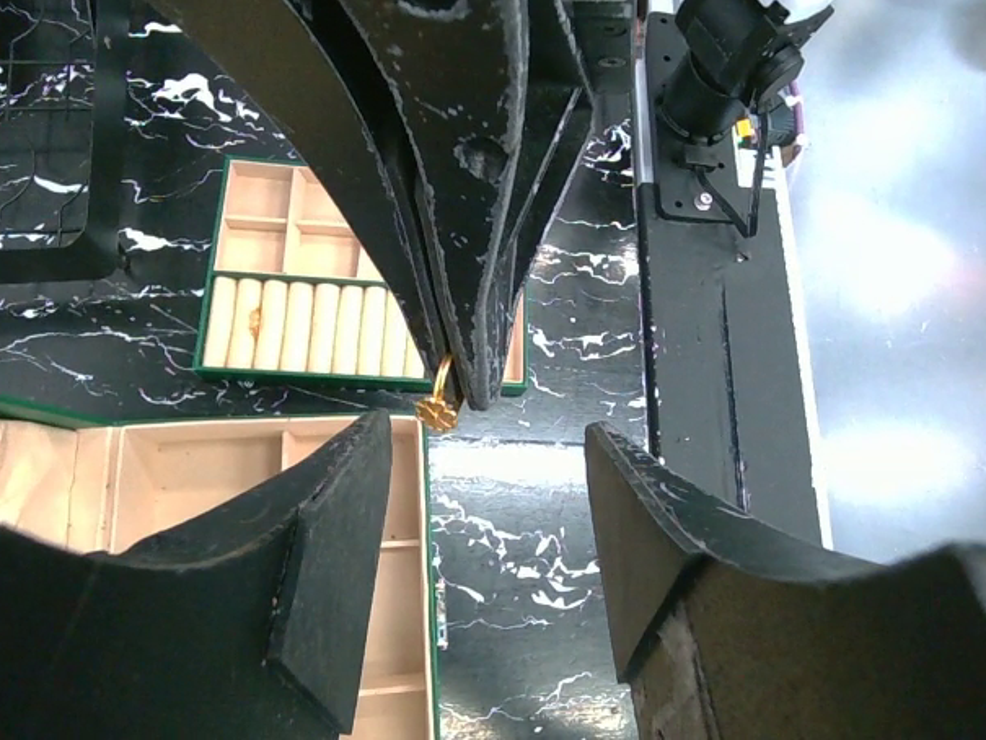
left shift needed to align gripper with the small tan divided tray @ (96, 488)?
Yep.
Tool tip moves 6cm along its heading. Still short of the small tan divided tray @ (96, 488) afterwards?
Yep.
